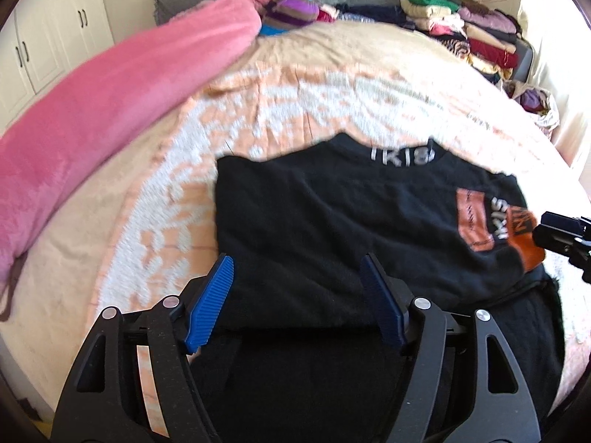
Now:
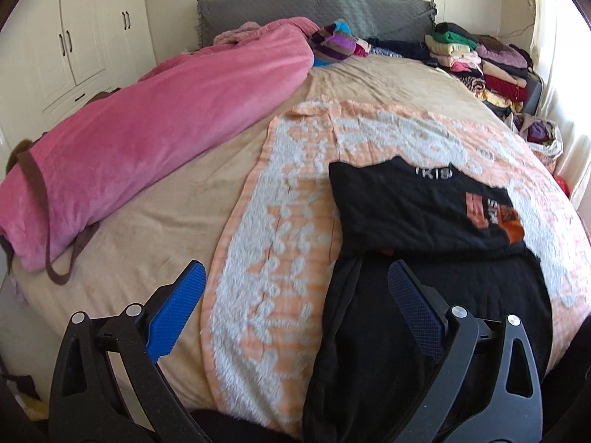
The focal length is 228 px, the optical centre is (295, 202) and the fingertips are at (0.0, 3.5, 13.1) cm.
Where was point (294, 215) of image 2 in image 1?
[168, 244]
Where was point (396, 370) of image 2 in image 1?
out of view
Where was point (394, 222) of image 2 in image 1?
[308, 263]
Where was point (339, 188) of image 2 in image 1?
[219, 201]
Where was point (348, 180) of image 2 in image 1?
[236, 184]
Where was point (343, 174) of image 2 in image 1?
[229, 175]
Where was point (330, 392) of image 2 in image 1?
out of view
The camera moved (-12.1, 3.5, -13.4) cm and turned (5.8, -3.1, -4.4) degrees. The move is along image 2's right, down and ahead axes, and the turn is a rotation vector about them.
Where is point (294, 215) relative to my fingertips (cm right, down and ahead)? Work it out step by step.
Match in image 1: (168, 244)
Lens distortion: too large to triangulate
Estimated depth ≈ 33.8 cm
Right of the camera = (x − centre x) × depth ÷ focal length = (294 − 295) × 33.8 ÷ 228 = -0.1 cm
Down from the camera = (y − centre y) × depth ÷ focal length = (215 − 202) × 33.8 ÷ 228 = 1.9 cm
Offset = (right, down, depth) − fingertips = (-0.1, 1.9, 33.8) − (0.0, 3.5, 13.1) = (-0.1, -1.6, 20.7) cm
Between the fingers? no
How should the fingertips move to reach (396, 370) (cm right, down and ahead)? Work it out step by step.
Match in image 1: out of view, so can't triangulate
Estimated depth ≈ 17.3 cm
Right of the camera ≈ 10.7 cm
Down from the camera ≈ 17.7 cm
Offset = (right, down, depth) − fingertips = (10.7, 17.7, 17.3) − (0.0, 3.5, 13.1) = (10.7, 14.2, 4.2) cm
Between the fingers? no
